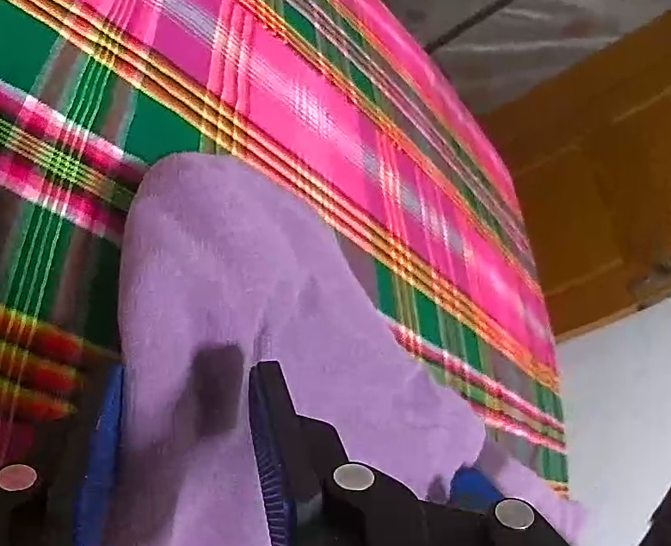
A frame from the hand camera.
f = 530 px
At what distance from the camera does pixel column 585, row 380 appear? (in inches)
~56.1 inches.

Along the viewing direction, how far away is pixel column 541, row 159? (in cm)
~171.8 centimetres.

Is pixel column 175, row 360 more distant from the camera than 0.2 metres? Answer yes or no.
No.

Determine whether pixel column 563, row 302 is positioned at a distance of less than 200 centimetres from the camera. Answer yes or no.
Yes.

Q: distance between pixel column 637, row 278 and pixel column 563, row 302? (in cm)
~22.7 centimetres.

